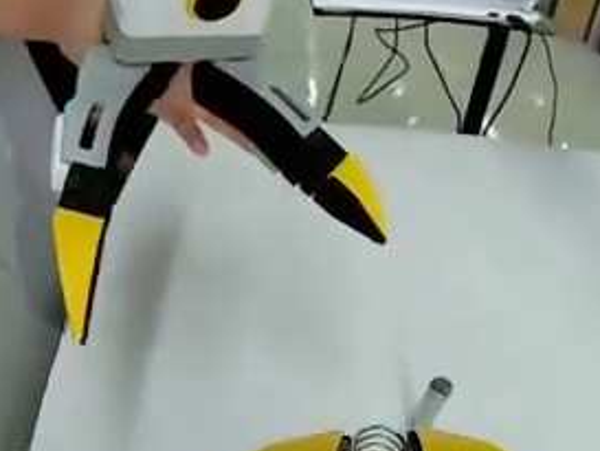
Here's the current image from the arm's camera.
depth reading for the surface at (453, 324)	30 centimeters
the surface at (332, 148) observed depth	24 centimeters
the surface at (500, 214) depth estimate	41 centimeters
the surface at (308, 40) to the surface at (484, 80) straight line	224 centimeters
the surface at (102, 375) observed depth	26 centimeters
